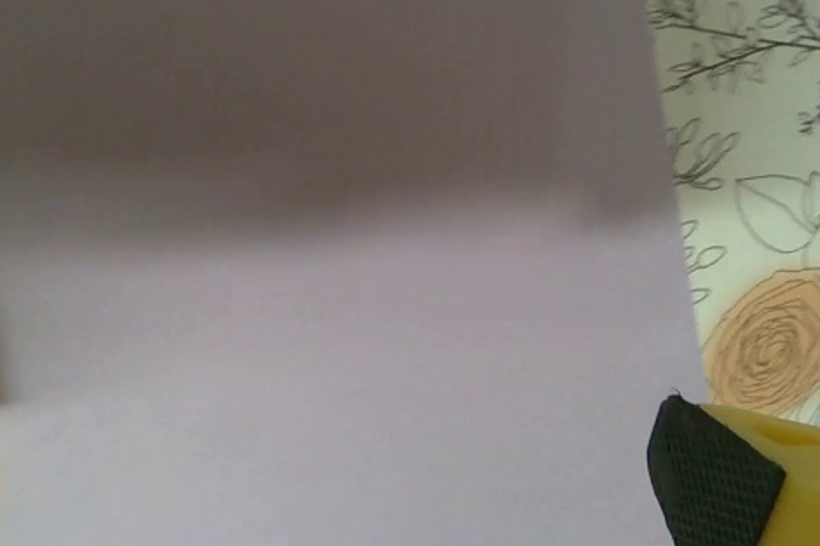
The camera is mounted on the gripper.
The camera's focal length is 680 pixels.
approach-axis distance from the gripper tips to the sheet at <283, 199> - 2.3 cm
